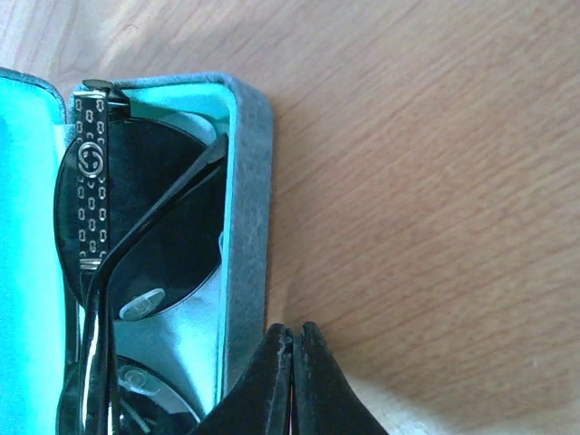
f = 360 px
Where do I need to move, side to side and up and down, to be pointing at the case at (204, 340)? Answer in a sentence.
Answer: To aim the arm at the case, jog it 1.1 inches left and 0.4 inches down.
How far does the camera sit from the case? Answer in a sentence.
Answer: In this image, the depth of the case is roughly 4.2 inches.
